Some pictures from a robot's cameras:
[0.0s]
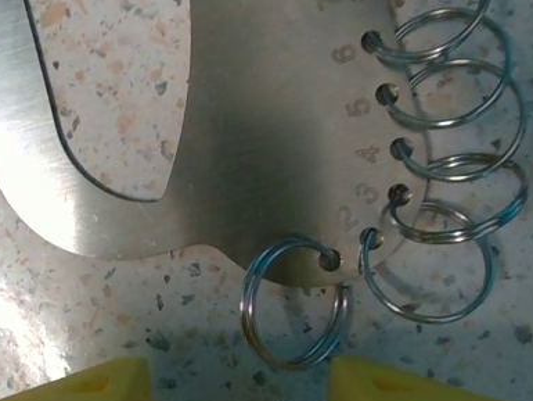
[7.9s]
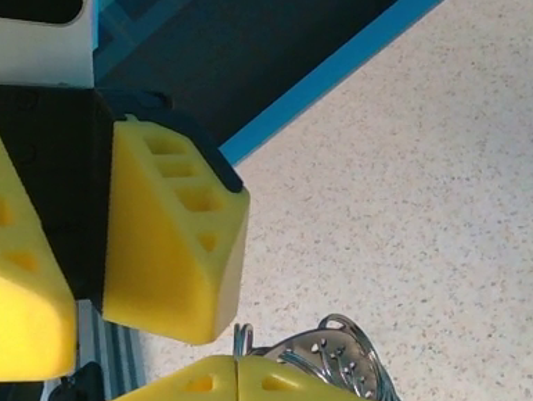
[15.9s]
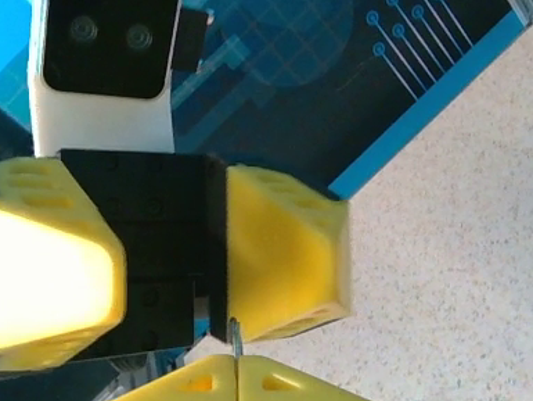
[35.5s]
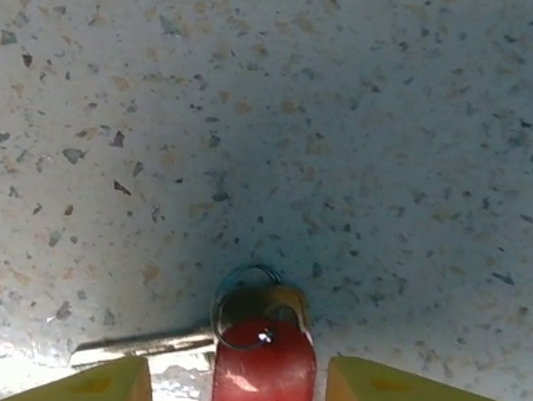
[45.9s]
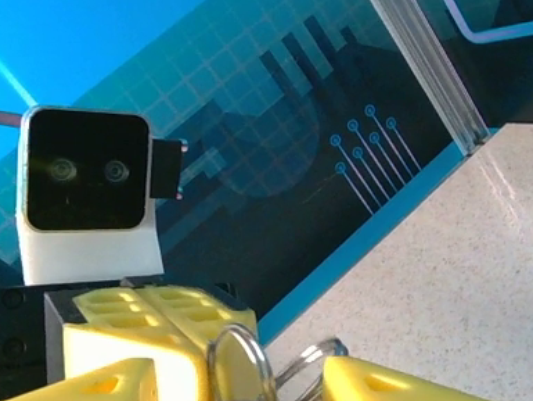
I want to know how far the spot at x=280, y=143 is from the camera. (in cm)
79.8 cm
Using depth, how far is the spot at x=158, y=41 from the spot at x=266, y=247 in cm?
33.4 cm
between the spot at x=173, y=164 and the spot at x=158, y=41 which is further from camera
the spot at x=158, y=41
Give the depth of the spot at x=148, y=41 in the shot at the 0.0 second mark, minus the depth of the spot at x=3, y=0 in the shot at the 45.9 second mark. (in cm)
-53.3 cm
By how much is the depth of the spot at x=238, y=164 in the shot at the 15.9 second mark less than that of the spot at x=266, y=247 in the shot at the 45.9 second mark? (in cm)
63.6 cm
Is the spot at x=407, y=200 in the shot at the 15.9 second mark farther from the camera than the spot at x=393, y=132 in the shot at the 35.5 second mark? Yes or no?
yes
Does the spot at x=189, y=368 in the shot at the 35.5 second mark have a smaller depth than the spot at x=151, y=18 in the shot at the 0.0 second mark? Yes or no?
no
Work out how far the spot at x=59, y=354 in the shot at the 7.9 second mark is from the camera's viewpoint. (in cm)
8.7 cm
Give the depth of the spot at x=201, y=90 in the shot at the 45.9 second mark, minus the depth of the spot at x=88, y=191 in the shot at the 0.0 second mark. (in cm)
64.4 cm
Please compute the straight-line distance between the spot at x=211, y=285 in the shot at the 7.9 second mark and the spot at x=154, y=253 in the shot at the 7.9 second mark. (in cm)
2.5 cm
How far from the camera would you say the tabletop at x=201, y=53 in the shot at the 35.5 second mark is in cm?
10.8 cm
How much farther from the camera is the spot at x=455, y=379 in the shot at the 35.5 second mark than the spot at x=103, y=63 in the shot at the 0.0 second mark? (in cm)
2.7 cm
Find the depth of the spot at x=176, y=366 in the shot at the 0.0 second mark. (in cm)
10.3 cm
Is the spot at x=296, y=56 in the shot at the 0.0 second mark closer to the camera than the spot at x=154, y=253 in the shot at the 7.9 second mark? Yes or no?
yes
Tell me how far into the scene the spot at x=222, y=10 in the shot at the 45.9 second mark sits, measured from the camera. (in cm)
73.8 cm
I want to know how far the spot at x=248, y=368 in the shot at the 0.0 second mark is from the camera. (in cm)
10.4 cm
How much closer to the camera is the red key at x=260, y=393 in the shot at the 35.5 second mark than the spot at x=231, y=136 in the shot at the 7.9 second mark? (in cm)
61.9 cm
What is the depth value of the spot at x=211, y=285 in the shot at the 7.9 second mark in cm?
10.5 cm
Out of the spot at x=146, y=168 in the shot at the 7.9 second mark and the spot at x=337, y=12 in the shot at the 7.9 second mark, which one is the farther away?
the spot at x=337, y=12 in the shot at the 7.9 second mark
